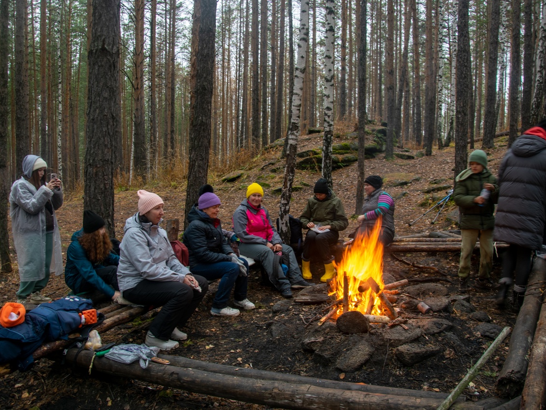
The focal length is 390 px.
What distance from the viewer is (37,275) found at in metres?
4.95

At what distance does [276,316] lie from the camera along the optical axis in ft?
16.4

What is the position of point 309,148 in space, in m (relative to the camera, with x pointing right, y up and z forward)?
(1.35, 2.08, 14.49)

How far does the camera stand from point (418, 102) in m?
23.5

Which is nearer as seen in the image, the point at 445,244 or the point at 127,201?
the point at 445,244

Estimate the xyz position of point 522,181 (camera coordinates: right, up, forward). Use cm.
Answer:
(296, 28, 476)

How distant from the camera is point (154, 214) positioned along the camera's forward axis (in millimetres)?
4214

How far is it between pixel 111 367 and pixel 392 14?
55.9 feet

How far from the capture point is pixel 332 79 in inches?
366

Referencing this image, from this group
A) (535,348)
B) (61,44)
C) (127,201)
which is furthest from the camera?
(61,44)

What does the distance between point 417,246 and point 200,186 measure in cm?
379

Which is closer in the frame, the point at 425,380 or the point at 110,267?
the point at 425,380

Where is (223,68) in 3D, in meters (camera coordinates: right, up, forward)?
(-3.88, 10.69, 30.67)

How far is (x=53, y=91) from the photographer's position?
27700 millimetres

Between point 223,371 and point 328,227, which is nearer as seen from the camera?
point 223,371

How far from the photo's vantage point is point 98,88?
18.6 ft

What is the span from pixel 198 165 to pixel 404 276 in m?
3.86

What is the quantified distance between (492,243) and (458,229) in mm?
2069

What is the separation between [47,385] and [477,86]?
33026mm

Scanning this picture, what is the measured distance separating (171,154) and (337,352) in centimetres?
1468

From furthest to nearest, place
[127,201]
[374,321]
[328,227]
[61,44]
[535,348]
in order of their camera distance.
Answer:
[61,44] > [127,201] > [328,227] > [374,321] > [535,348]

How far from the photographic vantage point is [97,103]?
5.71 meters

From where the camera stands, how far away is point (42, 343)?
3374 mm
